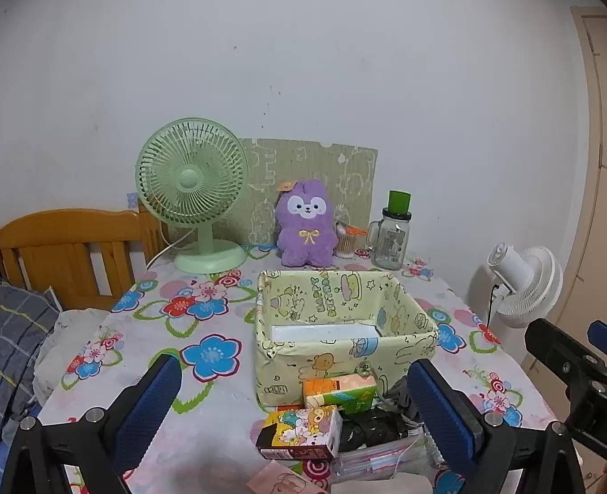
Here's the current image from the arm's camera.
[request] What's the distance from my viewpoint to the surface at (484, 375)? I need it in centimeters. Digits only.
[reply] 31.6
[request] i need the depth for the surface at (153, 447)
I need it in centimeters. Digits only.
[reply] 19.4
[request] The surface at (214, 176) nearer to the lens than the surface at (291, 381)? True or false?
[reply] False
[request] In three-dimensional space, how far apart are the surface at (291, 381) and the surface at (170, 249)? I need it in centimeters. Digits only.
[reply] 56.6
[request] When you look at this picture and think about how far things are from the camera, which would you say is nearer, the surface at (170, 249) or the surface at (475, 229)?
[reply] surface at (170, 249)
[request] The surface at (384, 76) — depth? I need it in centimeters. Digits only.
[reply] 62.0
